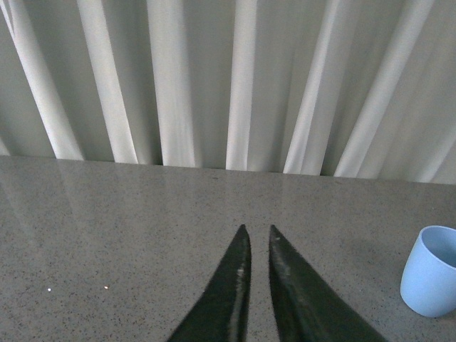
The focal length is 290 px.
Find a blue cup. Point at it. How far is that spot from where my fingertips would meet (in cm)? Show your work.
Where the fingertips would meet: pixel (252, 235), depth: about 10.2 cm
Blue cup: pixel (430, 271), depth: about 33.1 cm
Forward = object depth - fingertip depth = 33.1 - 10.2 = 22.9 cm
Right of the fingertips: about 23.0 cm
Down from the fingertips: about 9.2 cm
Total distance = sqrt(forward^2 + right^2 + down^2) = sqrt(22.9^2 + 23.0^2 + 9.2^2) = 33.7 cm
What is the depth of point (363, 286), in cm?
40.3
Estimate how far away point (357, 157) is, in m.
0.624
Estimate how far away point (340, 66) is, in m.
0.510
